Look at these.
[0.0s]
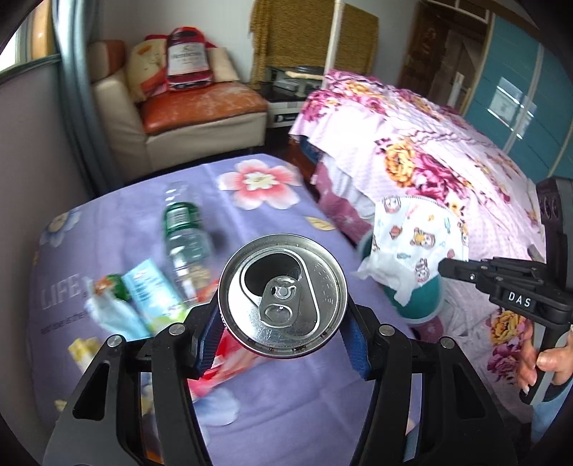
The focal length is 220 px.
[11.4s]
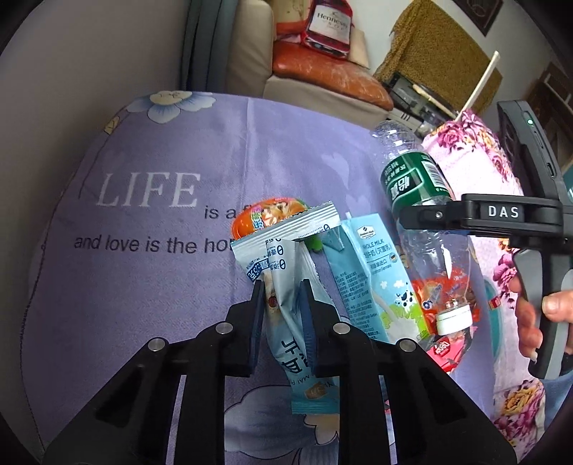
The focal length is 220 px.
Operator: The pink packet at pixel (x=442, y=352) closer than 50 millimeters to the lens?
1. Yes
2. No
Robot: 2. No
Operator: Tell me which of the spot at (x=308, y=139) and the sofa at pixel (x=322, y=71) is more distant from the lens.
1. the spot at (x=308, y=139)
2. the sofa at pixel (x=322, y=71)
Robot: 2. the sofa at pixel (x=322, y=71)
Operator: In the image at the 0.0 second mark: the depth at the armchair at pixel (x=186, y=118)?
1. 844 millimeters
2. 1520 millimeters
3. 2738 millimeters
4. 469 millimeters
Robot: 1. 844 millimeters
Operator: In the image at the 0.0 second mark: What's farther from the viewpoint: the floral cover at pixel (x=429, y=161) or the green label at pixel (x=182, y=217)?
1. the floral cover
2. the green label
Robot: 1. the floral cover
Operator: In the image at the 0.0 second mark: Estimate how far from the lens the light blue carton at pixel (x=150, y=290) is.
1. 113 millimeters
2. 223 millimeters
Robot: 2. 223 millimeters
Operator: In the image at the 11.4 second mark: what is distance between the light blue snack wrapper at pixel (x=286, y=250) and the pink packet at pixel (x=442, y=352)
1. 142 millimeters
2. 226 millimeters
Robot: 1. 142 millimeters
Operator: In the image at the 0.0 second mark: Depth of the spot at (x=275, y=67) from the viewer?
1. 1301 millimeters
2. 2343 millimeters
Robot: 1. 1301 millimeters
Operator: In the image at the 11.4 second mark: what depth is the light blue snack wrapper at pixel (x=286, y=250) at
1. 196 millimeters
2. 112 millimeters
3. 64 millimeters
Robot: 2. 112 millimeters
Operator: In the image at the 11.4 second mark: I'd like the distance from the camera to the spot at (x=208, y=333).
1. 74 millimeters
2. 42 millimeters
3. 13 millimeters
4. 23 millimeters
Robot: 1. 74 millimeters
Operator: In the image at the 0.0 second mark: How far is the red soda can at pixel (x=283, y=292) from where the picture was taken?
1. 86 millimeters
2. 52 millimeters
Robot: 1. 86 millimeters
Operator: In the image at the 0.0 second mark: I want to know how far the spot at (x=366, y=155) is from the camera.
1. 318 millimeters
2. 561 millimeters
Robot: 2. 561 millimeters
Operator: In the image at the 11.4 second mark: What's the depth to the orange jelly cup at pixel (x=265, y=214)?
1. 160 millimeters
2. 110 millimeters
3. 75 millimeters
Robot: 1. 160 millimeters
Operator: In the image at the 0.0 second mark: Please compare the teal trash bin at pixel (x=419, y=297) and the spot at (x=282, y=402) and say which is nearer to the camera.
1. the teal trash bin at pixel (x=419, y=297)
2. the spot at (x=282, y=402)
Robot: 2. the spot at (x=282, y=402)
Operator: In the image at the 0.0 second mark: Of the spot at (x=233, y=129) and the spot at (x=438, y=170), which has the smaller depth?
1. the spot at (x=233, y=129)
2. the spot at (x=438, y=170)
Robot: 2. the spot at (x=438, y=170)
